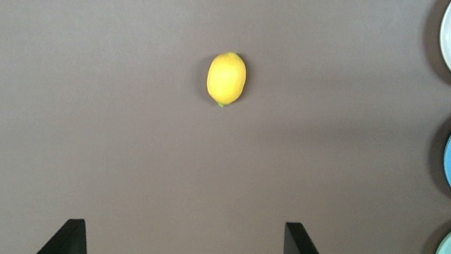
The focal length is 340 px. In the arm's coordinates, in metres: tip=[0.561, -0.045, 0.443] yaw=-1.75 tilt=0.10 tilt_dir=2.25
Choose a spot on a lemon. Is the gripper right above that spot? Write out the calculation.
Lemon: pixel (228, 70)
Where the gripper would land: (218, 104)
Error right in the image ≈ 0.018 m
Error up in the image ≈ 0.062 m
Image right, in the arm's axes = (cos(yaw), sin(yaw)) = (cos(-1.75), sin(-1.75)) = (-0.178, -0.984)
Image up, in the arm's axes = (-sin(yaw), cos(yaw)) = (0.984, -0.178)
Move = error right × image right + error up × image up = 0.018 × (-0.178, -0.984) + 0.062 × (0.984, -0.178) = (0.058, -0.029) m
Target = tip + move = (0.561, -0.045) + (0.058, -0.029) = (0.619, -0.074) m
Length of the move = √(0.058² + (-0.029)²) = 0.065 m
Lined up (within 0.02 m)? 0.065 ≥ 0.02, so no
